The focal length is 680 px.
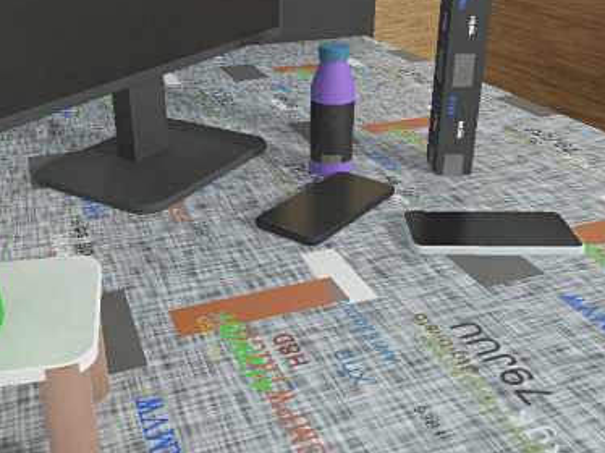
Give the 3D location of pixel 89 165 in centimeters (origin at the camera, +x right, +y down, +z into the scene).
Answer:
(-22.5, -6.4, 70.7)

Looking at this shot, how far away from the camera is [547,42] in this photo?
1.24 metres

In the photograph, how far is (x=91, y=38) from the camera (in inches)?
23.89

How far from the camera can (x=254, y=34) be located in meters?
0.84

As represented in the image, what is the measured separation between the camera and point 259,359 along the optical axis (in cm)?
44.6

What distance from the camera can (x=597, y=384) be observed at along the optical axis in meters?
0.43

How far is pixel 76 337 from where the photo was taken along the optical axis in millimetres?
316

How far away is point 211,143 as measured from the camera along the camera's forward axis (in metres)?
0.77

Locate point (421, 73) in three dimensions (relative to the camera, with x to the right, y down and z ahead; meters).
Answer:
(0.189, -0.245, 1.087)

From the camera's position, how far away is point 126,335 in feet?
1.53

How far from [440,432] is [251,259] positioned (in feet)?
0.73

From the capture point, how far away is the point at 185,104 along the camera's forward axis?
934 mm

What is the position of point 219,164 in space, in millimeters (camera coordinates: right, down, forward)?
(-88, -66, 715)
